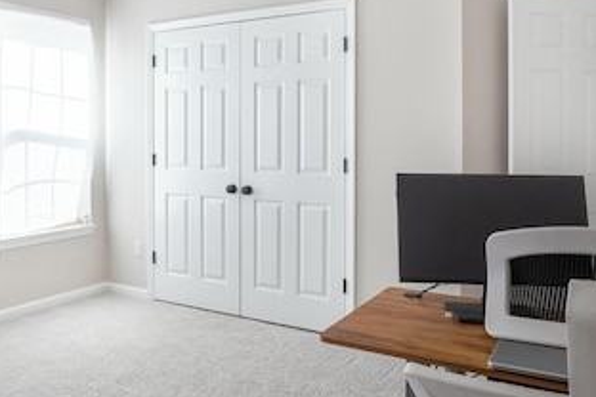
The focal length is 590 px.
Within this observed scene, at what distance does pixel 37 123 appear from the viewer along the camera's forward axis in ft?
13.7

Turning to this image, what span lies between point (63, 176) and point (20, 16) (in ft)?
4.10

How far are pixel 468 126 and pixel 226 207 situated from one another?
70.8 inches

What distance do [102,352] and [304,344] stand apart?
1265 millimetres

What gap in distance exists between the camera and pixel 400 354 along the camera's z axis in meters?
1.58

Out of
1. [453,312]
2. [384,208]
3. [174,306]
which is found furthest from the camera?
[174,306]

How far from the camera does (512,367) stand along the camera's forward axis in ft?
4.72

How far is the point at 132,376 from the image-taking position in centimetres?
323

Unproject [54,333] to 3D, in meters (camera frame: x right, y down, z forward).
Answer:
(-1.64, 0.90, 3.87)

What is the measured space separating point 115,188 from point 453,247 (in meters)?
3.47

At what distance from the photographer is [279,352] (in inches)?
146

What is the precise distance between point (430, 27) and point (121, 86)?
2517 millimetres

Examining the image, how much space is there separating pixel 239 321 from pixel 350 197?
1223 millimetres

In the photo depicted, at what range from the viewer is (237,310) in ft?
14.3

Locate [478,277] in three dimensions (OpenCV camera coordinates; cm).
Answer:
(56, 25, 197)

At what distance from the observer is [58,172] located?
14.4ft

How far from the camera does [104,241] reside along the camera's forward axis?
4.88m

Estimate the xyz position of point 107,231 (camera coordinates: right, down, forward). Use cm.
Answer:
(-163, 28, 489)

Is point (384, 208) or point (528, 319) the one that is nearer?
point (528, 319)

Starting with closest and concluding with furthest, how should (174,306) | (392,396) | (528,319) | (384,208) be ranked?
(528,319) < (392,396) < (384,208) < (174,306)

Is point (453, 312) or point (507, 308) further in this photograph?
point (453, 312)

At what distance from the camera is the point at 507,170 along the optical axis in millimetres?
3600

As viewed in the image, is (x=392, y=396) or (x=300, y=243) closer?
(x=392, y=396)
